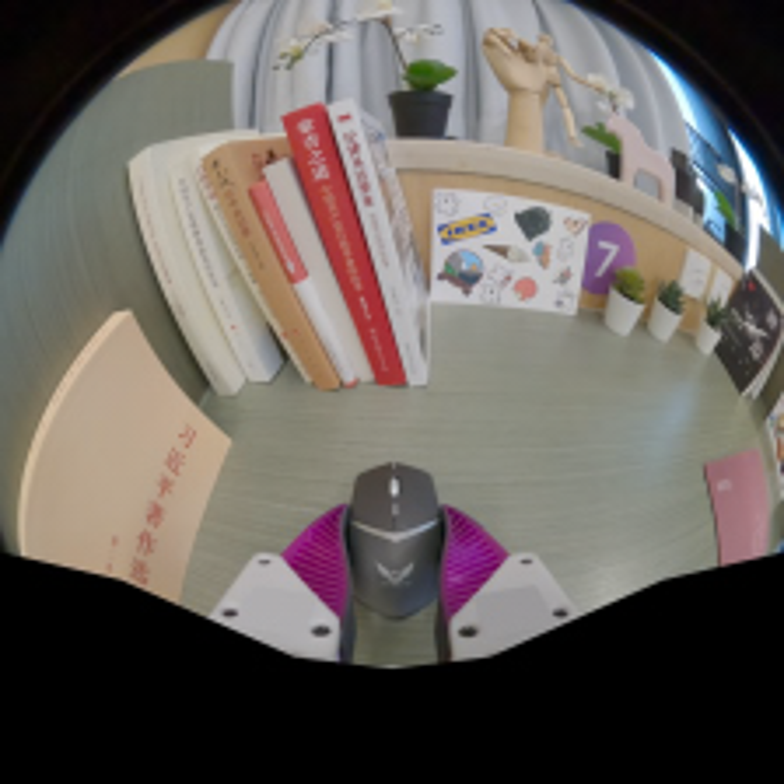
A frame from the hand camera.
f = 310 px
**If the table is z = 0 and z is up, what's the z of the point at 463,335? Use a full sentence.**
Relative to the table, the height of the point at 463,335 is 0.0 centimetres.

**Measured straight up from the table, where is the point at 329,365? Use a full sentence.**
Measured up from the table, the point at 329,365 is at 3.2 centimetres.

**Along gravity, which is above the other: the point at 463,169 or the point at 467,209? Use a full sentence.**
Of the point at 463,169 and the point at 467,209, the point at 463,169 is higher.

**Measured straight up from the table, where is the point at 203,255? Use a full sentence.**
Relative to the table, the height of the point at 203,255 is 14.7 centimetres.

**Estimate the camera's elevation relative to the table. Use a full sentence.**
The camera is 20.6 centimetres above the table.

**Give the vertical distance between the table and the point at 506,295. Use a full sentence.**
Relative to the table, the height of the point at 506,295 is 1.7 centimetres.

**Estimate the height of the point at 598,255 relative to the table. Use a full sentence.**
Measured up from the table, the point at 598,255 is at 9.0 centimetres.

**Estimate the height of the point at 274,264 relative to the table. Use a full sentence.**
The point at 274,264 is 13.0 centimetres above the table.

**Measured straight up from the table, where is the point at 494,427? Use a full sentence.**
Relative to the table, the height of the point at 494,427 is 0.0 centimetres.

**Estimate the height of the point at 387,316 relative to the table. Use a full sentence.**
Relative to the table, the height of the point at 387,316 is 7.8 centimetres.

